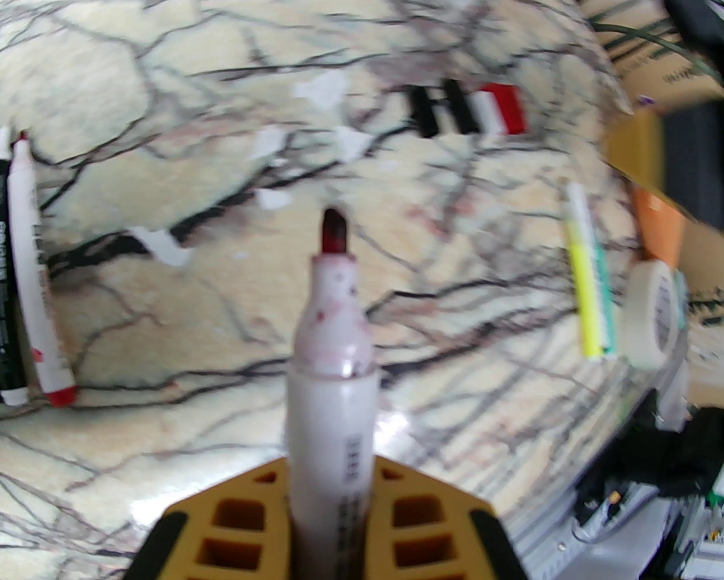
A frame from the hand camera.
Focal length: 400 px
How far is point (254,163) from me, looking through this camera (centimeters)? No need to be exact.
18 cm

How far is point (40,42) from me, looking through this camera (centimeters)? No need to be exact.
12 cm

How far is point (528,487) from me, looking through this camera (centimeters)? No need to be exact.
25 cm

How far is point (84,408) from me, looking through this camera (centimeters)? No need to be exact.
13 cm

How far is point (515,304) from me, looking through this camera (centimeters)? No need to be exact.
25 cm

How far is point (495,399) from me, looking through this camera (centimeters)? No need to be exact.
23 cm

